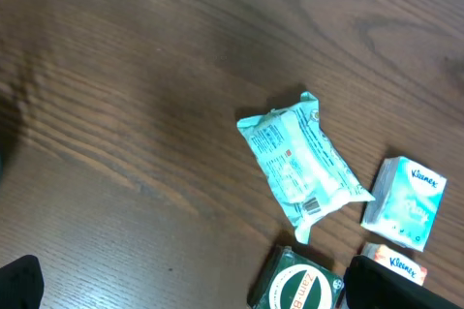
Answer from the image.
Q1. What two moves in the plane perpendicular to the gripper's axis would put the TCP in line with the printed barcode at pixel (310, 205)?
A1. Right by 10.4 cm / down by 8.1 cm

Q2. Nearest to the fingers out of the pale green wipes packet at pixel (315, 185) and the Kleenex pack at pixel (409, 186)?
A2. The pale green wipes packet

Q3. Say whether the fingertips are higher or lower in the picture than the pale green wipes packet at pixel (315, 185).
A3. Lower

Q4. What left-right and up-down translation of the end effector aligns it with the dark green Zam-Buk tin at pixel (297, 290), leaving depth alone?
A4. Right by 9.2 cm / down by 14.4 cm

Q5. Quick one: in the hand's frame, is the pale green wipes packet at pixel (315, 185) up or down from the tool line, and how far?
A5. Down by 6.5 cm

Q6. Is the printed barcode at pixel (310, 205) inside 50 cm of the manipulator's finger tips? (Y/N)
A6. Y

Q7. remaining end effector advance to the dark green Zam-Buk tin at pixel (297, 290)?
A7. 12.3 cm

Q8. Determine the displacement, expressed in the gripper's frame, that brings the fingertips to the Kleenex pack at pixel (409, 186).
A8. Right by 20.0 cm / down by 7.3 cm / forward by 17.7 cm

